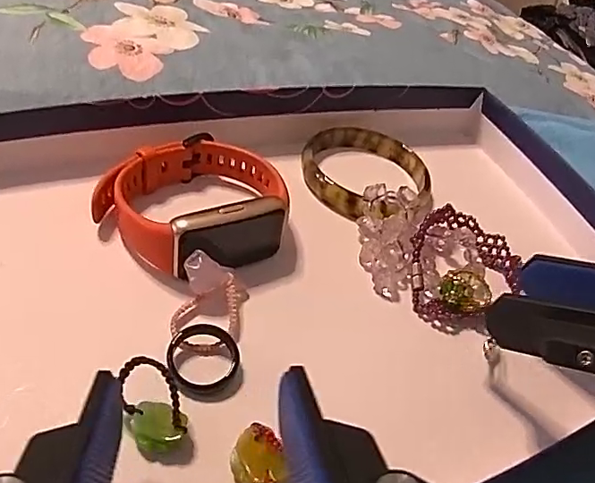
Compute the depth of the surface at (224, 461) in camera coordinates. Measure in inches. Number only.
5.8

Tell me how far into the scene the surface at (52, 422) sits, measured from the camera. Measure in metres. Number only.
0.142

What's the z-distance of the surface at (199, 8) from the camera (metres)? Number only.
0.564

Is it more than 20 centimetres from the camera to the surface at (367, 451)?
No.

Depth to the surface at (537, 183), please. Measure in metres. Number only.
0.275

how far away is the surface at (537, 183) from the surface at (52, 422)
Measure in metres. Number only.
0.254

